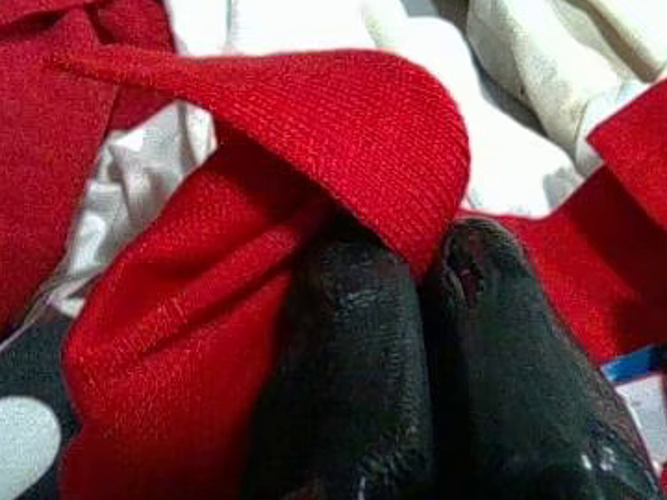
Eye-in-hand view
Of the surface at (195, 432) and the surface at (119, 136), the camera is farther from the surface at (119, 136).
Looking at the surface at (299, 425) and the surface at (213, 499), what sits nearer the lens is the surface at (299, 425).
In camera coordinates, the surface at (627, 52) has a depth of 15.4 inches.
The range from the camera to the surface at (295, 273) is 3.6 inches.
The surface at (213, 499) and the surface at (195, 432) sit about 0.3 inches from each other.
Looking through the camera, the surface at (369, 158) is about 3.3 inches away.
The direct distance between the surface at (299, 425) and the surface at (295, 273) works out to 1.2 inches.
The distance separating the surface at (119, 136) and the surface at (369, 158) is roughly 5.8 inches.
